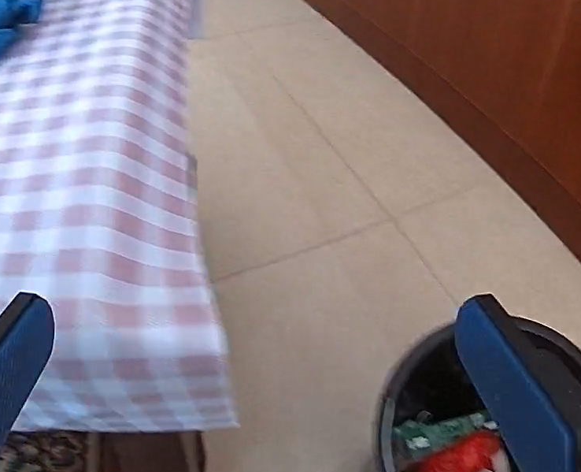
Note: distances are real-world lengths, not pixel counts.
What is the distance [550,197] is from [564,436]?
87.2 cm

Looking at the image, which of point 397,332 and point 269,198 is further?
point 269,198

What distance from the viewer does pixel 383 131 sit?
1018mm

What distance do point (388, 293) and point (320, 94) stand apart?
0.55 meters

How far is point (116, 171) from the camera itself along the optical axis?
0.847ft

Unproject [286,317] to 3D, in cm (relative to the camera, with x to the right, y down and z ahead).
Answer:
(-0.6, 12.3, 72.5)

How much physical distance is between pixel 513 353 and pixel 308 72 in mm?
1160

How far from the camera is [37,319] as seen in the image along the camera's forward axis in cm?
10.2

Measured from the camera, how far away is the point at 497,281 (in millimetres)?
772

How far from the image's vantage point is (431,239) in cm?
82.9

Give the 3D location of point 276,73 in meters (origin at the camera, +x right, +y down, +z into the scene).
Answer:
(-0.032, -0.401, 1.155)

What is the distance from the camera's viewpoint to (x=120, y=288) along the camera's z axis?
21.5 centimetres

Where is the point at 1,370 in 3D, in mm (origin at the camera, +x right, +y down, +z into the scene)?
(-56, 29, 82)

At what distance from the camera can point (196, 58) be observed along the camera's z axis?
3.930 ft

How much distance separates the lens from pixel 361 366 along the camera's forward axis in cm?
67.6

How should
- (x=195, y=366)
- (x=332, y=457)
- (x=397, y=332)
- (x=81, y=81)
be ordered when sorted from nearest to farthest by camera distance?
(x=195, y=366)
(x=81, y=81)
(x=332, y=457)
(x=397, y=332)

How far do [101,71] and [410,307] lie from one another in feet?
1.91

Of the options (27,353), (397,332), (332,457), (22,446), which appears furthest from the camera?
(397,332)

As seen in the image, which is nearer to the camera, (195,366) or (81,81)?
(195,366)

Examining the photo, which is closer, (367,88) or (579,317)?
(579,317)

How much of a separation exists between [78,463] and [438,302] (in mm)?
564

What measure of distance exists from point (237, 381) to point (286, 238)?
271mm

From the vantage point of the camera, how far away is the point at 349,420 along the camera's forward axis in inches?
24.52
